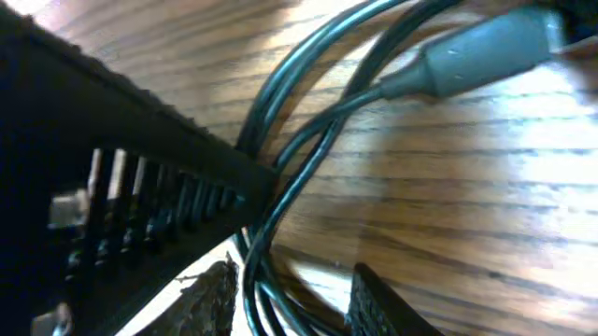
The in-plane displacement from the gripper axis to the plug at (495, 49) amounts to 2 in to the right and 3 in up.
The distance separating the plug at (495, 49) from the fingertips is 3 in.
